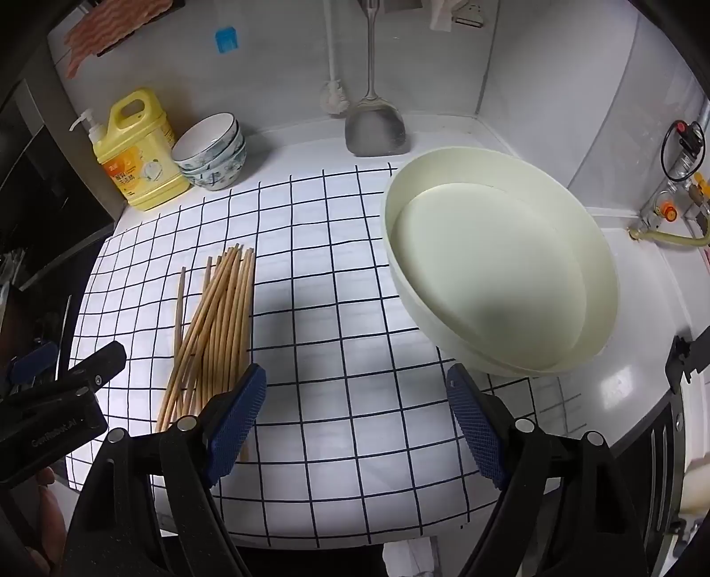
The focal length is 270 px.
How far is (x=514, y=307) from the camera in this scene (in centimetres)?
25.7

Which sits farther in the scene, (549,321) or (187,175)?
(187,175)

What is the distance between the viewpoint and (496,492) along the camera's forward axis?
193 mm

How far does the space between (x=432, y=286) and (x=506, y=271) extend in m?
0.10

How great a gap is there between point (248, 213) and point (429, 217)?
246 millimetres

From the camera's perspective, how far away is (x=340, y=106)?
0.37 m

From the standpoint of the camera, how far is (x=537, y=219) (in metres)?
0.31

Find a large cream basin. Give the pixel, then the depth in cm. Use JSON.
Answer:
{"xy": [572, 231], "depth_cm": 28.0}

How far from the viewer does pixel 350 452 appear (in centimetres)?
22.4

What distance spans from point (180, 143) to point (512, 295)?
52.7 cm

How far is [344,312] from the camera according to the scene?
0.940 ft

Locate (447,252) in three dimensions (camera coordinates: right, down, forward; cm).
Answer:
(10.1, -5.5, 28.8)

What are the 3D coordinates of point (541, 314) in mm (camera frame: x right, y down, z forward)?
(205, 13, 253)

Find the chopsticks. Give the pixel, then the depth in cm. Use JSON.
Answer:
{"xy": [213, 319], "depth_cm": 28.2}

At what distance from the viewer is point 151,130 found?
26.1cm

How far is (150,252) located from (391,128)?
0.42 meters

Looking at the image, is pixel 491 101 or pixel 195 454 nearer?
pixel 195 454

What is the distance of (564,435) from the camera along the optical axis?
0.696 ft

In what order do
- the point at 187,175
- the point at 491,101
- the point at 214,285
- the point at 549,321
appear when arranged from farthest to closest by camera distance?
the point at 491,101, the point at 187,175, the point at 214,285, the point at 549,321
